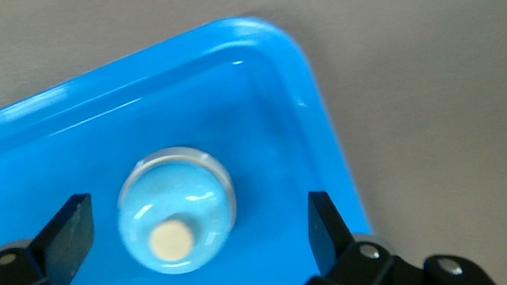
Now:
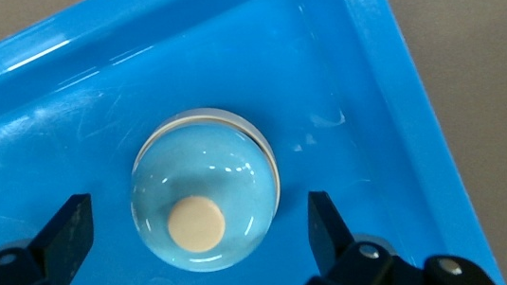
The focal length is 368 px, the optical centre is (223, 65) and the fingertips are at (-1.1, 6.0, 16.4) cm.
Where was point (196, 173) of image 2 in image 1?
[171, 202]
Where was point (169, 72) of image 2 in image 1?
[149, 118]
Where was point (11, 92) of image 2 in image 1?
[19, 137]
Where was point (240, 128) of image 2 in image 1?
[203, 163]
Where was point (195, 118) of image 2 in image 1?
[170, 157]
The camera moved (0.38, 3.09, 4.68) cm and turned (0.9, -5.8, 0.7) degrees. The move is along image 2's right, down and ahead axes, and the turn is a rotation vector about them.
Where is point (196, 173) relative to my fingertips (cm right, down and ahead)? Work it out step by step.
In image 1: (171, 202)
Lens distortion: small
With the camera's turn undone = (171, 202) rotated by (-0.9, 5.8, -0.7) degrees = (210, 208)
Parallax in y = 208 - 173 = 35 px
Pixels from centre = 208 - 65 = 143 px
Depth = (focal length · move down - pixels from centre · move ahead) / parallax = (368 · 3.09 - 143 · 4.68) / 35 = (1137.12 - 669.24) / 35 = 467.88 / 35 = 13.4 cm
Right of the camera = (x - centre x) · depth / focal length = (196 - 223) · 13.4 / 368 = -1.0 cm
Down from the camera = (y - centre y) · depth / focal length = (173 - 65) · 13.4 / 368 = 3.9 cm
Offset = (right, down, depth) - fingertips = (-1.0, 3.9, 13.4) - (-1.1, 6.0, 16.4) = (0.1, -2.1, -3.0) cm
Between the fingers? no
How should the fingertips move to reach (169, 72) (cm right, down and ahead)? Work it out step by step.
In image 1: (149, 118)
Lens distortion: small
With the camera's turn undone = (149, 118) rotated by (-0.9, 5.8, -0.7) degrees = (188, 124)
Parallax in y = 124 - 72 = 52 px
Pixels from centre = 124 - 65 = 59 px
Depth = (focal length · move down - pixels from centre · move ahead) / parallax = (368 · 3.09 - 59 · 4.68) / 52 = (1137.12 - 276.12) / 52 = 861 / 52 = 16.6 cm
Right of the camera = (x - centre x) · depth / focal length = (169 - 223) · 16.6 / 368 = -2.4 cm
Down from the camera = (y - centre y) · depth / focal length = (72 - 65) · 16.6 / 368 = 0.3 cm
Offset = (right, down, depth) - fingertips = (-2.4, 0.3, 16.6) - (-1.1, 6.0, 16.4) = (-1.3, -5.7, 0.2) cm
Between the fingers? no
